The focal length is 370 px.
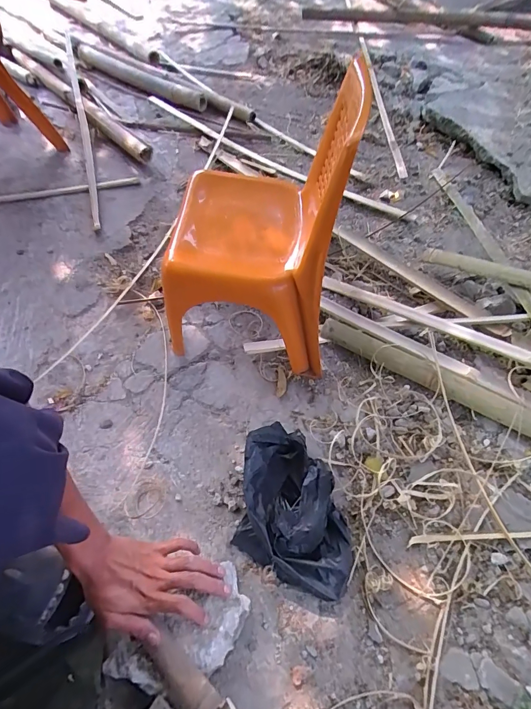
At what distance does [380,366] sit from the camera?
69.0 cm

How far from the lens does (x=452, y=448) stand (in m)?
0.621

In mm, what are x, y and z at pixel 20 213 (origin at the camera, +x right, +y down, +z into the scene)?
(-693, -397, 1054)

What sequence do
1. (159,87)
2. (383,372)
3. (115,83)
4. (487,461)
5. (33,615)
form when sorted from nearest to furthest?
1. (33,615)
2. (487,461)
3. (383,372)
4. (159,87)
5. (115,83)

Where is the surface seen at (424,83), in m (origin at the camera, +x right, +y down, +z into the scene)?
(0.518, -0.879, 1.210)

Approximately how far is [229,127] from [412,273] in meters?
0.734

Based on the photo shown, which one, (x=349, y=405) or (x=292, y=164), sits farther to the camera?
(x=292, y=164)

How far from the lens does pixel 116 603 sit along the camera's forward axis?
1.527 ft

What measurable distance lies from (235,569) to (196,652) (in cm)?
11.2

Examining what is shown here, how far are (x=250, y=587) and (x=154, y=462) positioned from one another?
0.824 ft

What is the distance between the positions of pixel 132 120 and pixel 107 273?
0.792 meters

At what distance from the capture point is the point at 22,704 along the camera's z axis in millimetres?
467

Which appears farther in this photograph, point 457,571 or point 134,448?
point 134,448

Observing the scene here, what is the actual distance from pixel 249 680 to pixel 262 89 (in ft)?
5.188

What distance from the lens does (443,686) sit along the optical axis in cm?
48.0

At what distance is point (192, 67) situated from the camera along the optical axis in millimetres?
1523

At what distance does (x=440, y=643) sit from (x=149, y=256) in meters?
0.922

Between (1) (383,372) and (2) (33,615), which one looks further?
(1) (383,372)

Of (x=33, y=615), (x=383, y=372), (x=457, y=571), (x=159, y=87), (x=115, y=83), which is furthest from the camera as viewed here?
(x=115, y=83)

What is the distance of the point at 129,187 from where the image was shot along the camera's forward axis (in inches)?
42.20

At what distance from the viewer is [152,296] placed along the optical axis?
2.756 feet

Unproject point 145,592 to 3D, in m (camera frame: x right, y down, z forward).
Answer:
(-0.152, 0.302, 0.473)

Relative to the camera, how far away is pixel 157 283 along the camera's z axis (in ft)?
2.883
